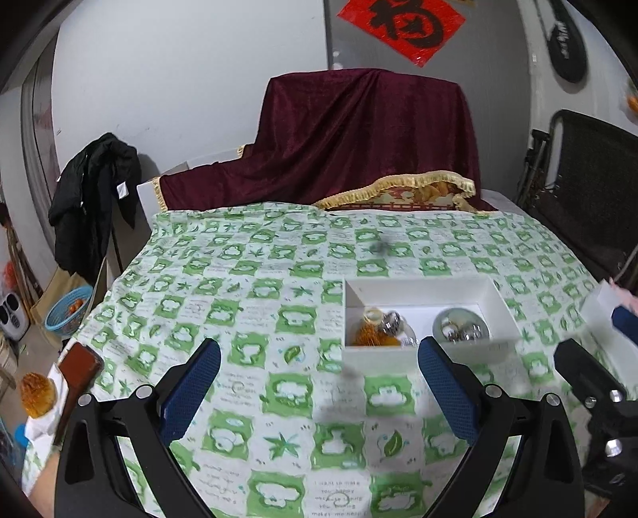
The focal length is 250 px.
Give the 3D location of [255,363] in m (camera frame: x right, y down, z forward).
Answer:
(-0.064, 0.091, 0.226)

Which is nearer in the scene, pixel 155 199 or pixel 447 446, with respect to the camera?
pixel 447 446

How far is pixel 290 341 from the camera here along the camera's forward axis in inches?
9.75

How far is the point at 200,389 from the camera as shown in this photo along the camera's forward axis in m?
0.081

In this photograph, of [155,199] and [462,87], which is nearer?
[155,199]

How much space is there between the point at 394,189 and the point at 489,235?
223 mm

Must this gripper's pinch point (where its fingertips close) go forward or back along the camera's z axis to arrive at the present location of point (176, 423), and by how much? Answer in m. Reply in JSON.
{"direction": "back", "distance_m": 0.071}

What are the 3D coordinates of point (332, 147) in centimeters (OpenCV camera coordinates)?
(2.5, -23.6, 42.4)

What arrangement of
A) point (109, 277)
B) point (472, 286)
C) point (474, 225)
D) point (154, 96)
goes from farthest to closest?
point (109, 277)
point (154, 96)
point (474, 225)
point (472, 286)

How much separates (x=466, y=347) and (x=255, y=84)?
0.854m

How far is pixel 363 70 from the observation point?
34.6cm

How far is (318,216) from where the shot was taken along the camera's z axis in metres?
0.485

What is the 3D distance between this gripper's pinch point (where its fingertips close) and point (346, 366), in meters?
0.093

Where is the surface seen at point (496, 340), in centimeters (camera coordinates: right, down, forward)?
(16.4, 6.4, 17.9)

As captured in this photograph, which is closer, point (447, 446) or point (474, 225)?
point (447, 446)

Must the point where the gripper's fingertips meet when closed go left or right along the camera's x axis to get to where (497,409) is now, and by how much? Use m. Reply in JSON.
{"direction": "right", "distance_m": 0.055}

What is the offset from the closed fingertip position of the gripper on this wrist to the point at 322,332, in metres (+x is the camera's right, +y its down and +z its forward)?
(0.004, 0.030, 0.128)

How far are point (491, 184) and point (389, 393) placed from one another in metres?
0.894

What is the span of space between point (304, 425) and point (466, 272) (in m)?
0.296

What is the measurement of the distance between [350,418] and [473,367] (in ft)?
0.442

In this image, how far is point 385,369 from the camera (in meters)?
0.205

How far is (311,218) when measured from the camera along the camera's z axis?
1.569 feet

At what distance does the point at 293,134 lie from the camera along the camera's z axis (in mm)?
404

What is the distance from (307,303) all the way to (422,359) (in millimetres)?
200

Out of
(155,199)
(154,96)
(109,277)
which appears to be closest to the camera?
(155,199)

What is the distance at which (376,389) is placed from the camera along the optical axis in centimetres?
20.0

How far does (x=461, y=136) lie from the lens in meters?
0.380
